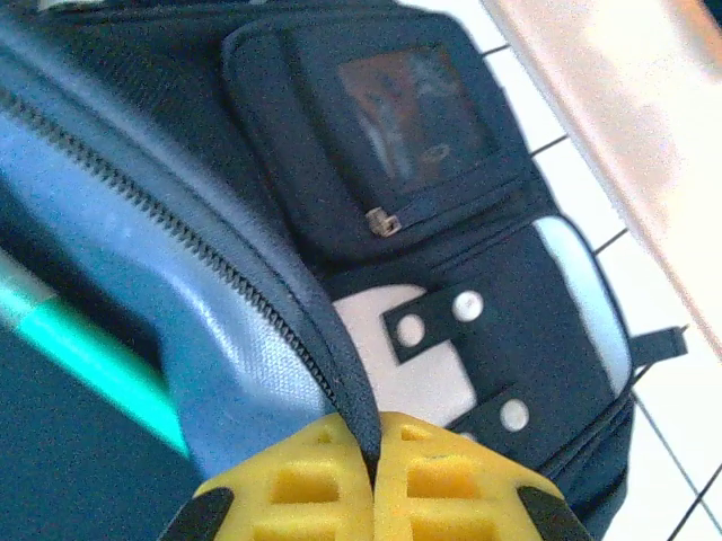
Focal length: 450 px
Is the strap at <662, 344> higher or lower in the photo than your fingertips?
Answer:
Higher.
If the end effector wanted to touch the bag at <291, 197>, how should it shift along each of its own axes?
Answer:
Left: 1.3 inches, then up: 0.6 inches, then forward: 4.9 inches.
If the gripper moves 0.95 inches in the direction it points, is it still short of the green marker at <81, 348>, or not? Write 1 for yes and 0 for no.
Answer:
1
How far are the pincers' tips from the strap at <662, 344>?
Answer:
14.9 inches.
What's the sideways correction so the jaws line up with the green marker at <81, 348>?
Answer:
Left: 3.5 inches.
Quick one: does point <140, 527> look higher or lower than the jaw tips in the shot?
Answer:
Lower.
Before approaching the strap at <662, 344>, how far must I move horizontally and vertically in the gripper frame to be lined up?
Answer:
Right: 9.9 inches, then down: 5.8 inches.
